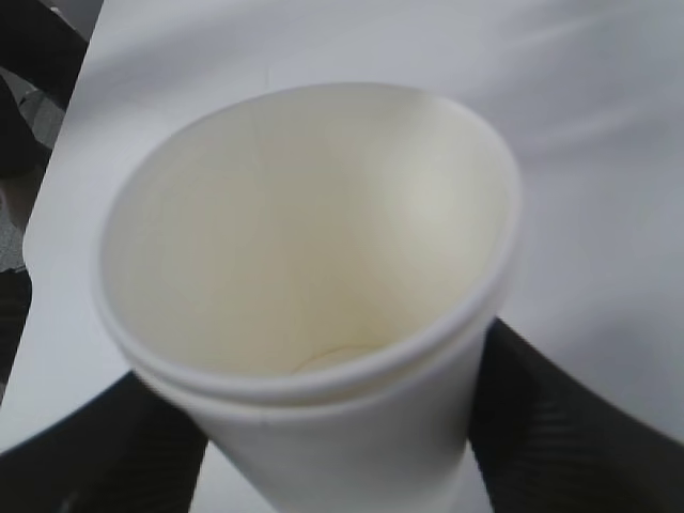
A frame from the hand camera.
Point [37, 450] is at a depth of 68 millimetres.
Of the two, point [218, 148] and point [642, 125], the farther is point [642, 125].
Relative to the camera, point [523, 397] sits at a depth of 88 millimetres.
The range from the camera to point [68, 471] is 63 millimetres.
Point [155, 453] has a depth from the camera of 80 millimetres.
Between point [155, 453] and point [218, 148], the distance is 56 millimetres.
